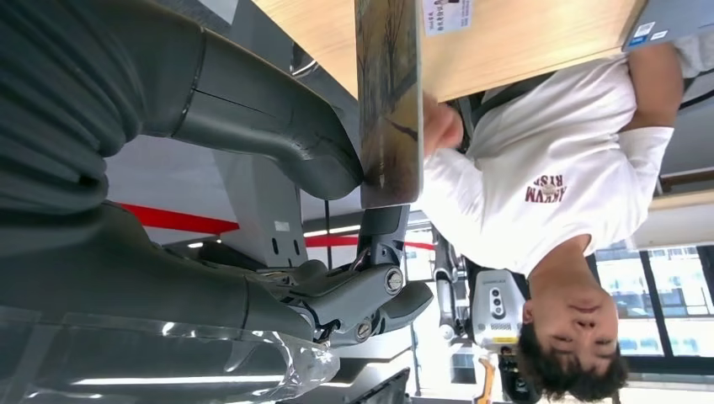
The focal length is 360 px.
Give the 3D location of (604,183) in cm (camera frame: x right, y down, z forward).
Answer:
(56.3, -5.3, 81.3)

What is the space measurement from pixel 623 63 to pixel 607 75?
0.06 metres

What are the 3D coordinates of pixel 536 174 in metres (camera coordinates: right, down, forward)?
(0.390, -0.068, 0.778)

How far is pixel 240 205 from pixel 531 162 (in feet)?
2.62

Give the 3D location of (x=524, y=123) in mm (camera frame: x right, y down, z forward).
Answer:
(380, -188, 814)

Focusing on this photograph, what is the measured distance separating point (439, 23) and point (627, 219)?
71.8 centimetres

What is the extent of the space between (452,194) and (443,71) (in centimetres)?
27.0

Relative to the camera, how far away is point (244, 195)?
1.09 m

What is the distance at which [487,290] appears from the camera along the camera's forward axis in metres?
1.82

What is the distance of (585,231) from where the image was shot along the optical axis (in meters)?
0.81

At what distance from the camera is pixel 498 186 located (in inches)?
30.83

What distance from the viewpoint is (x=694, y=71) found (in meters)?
0.81

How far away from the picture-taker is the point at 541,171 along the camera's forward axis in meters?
0.78

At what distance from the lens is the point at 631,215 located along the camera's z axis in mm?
850

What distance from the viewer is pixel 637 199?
2.798 ft

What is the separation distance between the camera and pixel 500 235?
799 mm
